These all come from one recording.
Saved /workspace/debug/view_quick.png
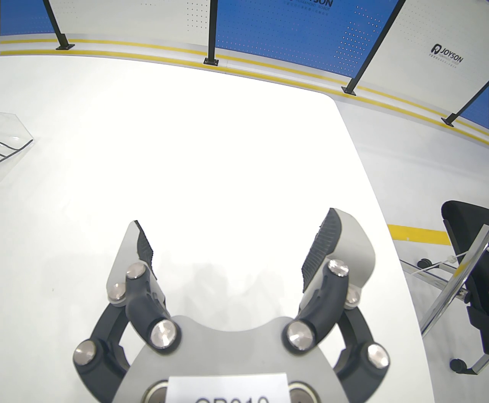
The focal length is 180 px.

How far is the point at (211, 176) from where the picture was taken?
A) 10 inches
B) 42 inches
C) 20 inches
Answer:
A
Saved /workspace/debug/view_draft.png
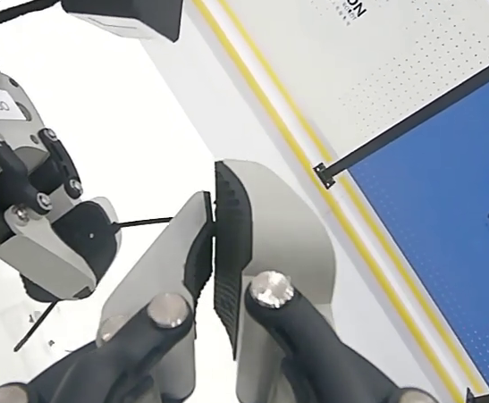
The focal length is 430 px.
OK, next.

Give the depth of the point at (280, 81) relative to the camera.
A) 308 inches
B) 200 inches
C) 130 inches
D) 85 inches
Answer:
D
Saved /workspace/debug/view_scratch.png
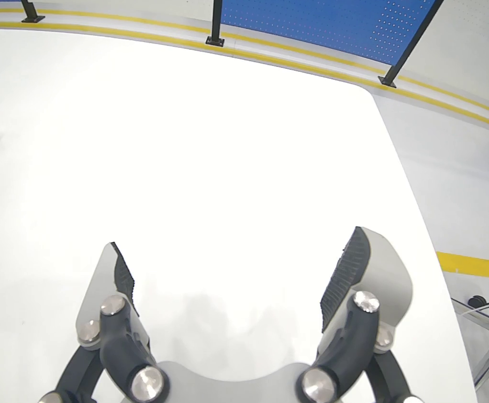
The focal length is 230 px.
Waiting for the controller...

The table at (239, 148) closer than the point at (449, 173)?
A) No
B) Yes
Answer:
B
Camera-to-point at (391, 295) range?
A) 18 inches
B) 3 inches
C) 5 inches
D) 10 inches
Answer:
B
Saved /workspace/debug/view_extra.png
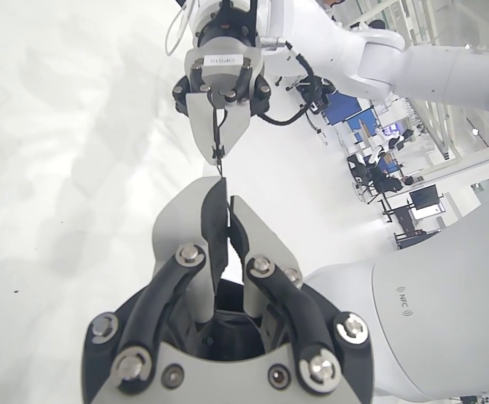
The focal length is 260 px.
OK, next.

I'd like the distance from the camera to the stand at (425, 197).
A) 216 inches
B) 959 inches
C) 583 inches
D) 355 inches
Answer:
A
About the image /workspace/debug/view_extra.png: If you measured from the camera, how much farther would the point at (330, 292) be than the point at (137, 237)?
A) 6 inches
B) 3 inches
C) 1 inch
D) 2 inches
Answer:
A
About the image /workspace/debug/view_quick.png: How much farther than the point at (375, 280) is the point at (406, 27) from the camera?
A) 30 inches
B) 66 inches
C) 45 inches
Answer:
C
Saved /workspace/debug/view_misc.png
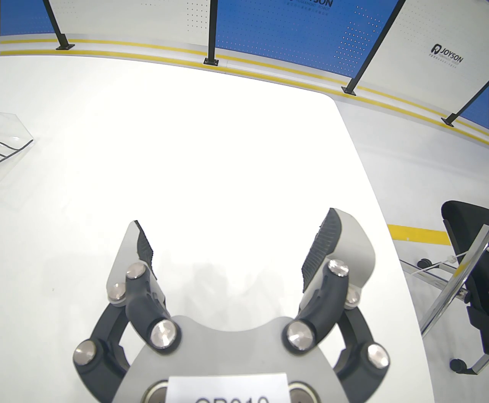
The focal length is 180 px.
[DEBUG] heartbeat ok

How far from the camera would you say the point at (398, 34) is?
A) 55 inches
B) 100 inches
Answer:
A
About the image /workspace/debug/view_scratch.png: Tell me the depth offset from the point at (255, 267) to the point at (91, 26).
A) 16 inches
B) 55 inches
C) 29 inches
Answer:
B
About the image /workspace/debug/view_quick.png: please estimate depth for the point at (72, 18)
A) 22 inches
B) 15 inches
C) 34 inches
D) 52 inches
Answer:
D
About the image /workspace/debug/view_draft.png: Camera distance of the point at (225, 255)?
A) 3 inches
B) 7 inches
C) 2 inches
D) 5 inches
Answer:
D
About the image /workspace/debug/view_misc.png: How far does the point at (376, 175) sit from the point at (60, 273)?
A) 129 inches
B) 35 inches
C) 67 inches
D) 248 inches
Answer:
C
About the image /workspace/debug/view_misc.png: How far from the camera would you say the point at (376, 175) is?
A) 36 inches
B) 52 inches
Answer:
B
